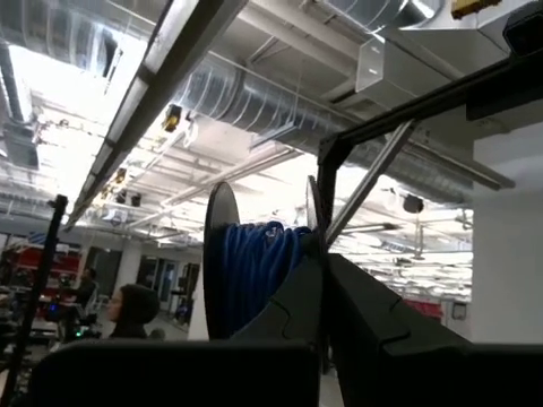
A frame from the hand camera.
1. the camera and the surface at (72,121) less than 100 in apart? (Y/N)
N
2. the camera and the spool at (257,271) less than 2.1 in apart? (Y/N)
N
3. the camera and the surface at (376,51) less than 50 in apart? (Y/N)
N
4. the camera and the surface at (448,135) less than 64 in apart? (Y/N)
N
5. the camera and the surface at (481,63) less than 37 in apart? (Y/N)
N
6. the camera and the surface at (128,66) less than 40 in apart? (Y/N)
N
